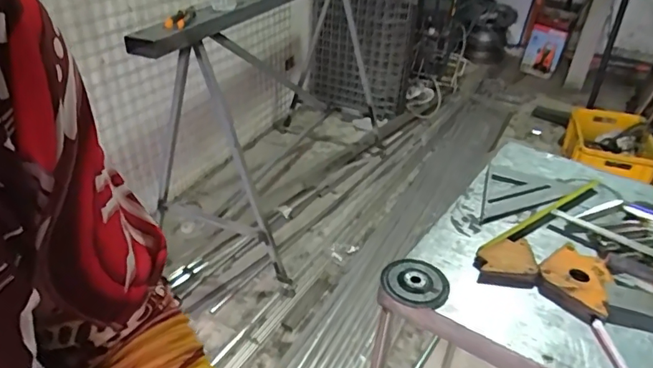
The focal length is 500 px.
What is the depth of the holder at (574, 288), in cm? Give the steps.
Edges: (538, 265), (607, 310)
Actual size ≈ 11.7 cm
Size in pixels = √((607 − 538)² + (310 − 265)²) = 82 px
Distance = focal length × actual size ÷ size in pixels = 500 × 11.7 ÷ 82 = 71.3 cm
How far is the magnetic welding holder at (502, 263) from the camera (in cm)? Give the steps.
Edges: (473, 265), (537, 265)
Actual size ≈ 9.7 cm
Size in pixels = 537 − 473 = 64 px
Distance = focal length × actual size ÷ size in pixels = 500 × 9.7 ÷ 64 = 75.8 cm
